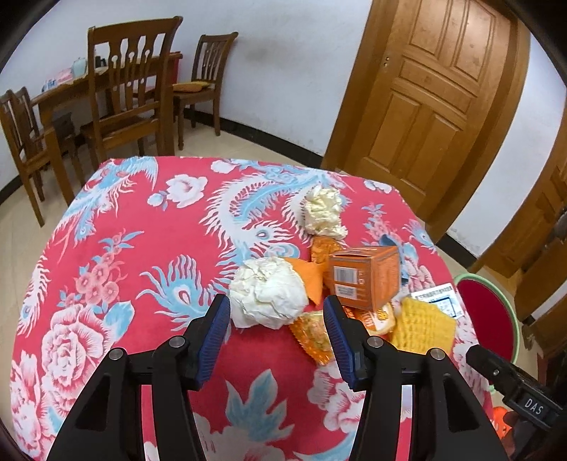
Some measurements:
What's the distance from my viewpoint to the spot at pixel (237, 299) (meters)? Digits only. 0.132
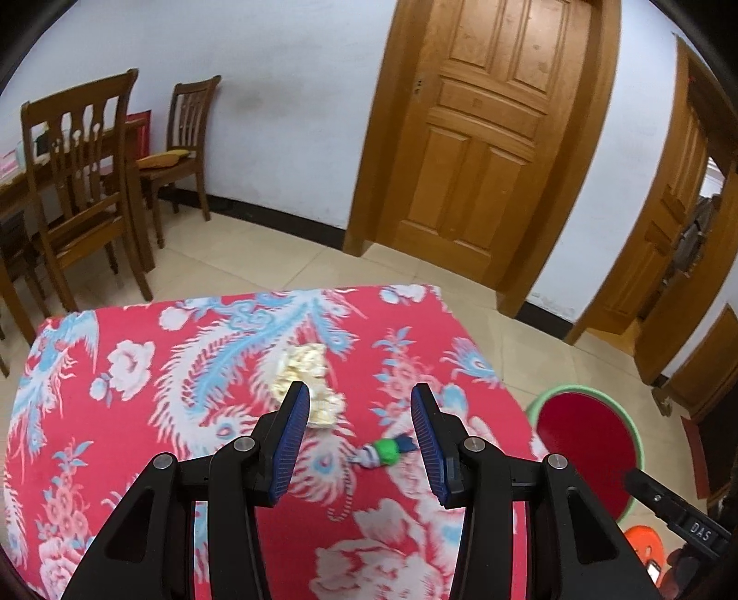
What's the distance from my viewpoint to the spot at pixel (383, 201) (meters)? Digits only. 1.456
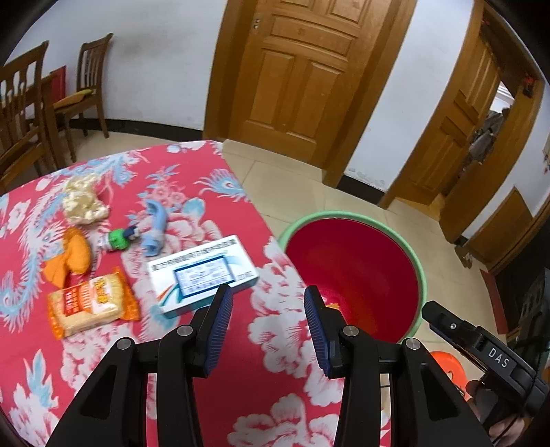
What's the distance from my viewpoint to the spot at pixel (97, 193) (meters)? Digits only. 0.218
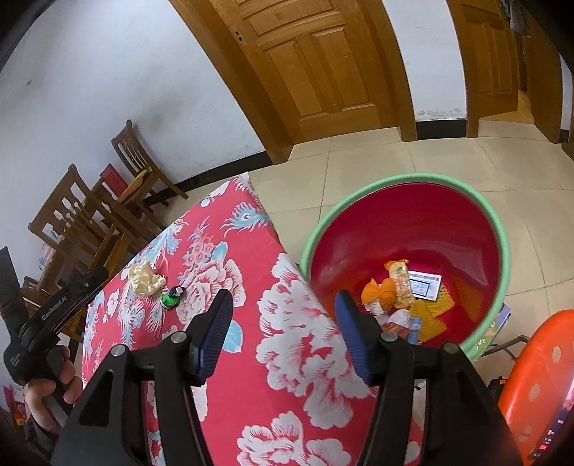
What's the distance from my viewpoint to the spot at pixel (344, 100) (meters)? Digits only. 1.185
